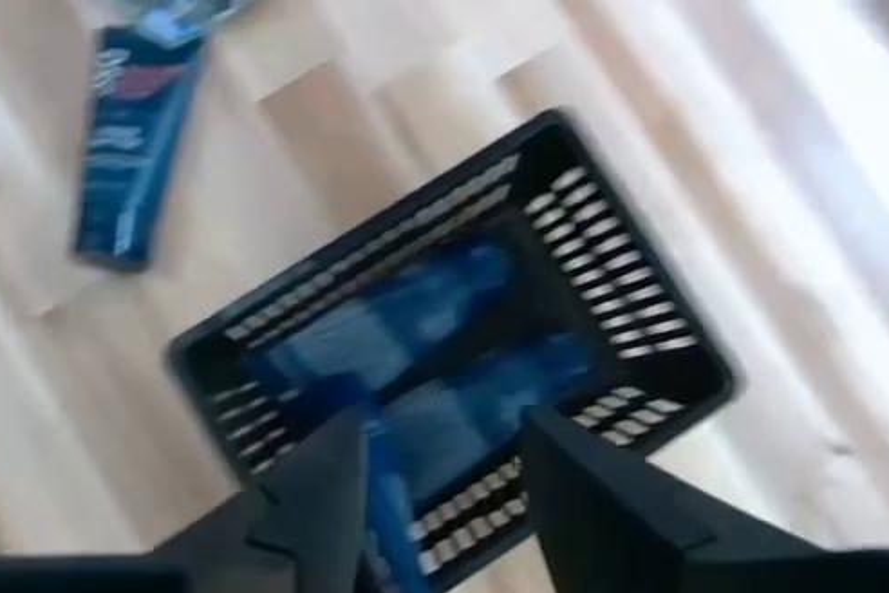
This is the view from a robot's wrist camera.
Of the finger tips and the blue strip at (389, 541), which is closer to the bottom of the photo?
the blue strip at (389, 541)
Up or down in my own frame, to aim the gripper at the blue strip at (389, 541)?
down
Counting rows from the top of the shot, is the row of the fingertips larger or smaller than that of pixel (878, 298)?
larger
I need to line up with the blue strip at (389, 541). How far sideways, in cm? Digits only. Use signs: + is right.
-1.3
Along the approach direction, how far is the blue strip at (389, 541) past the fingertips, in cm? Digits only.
5.5
